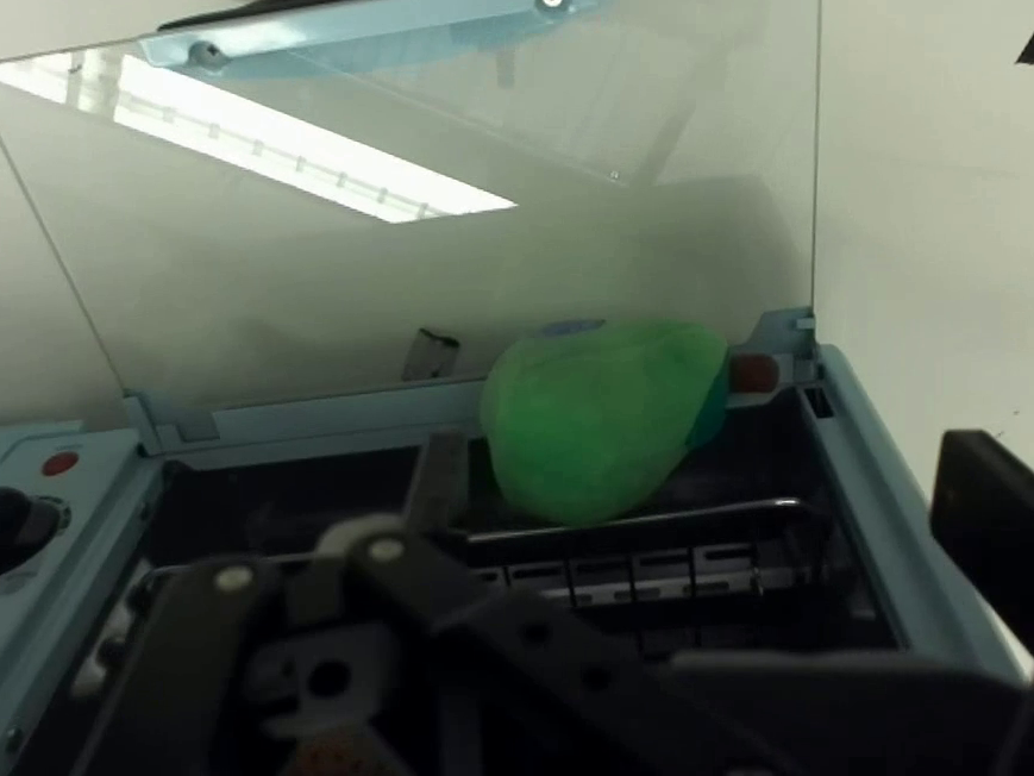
1. Report the depth value at the oven door. Use millimetres. Return JSON.
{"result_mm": 344}
2. Is the green pear plushie small enough across to fit a 50 mm opening? Return JSON.
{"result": false}
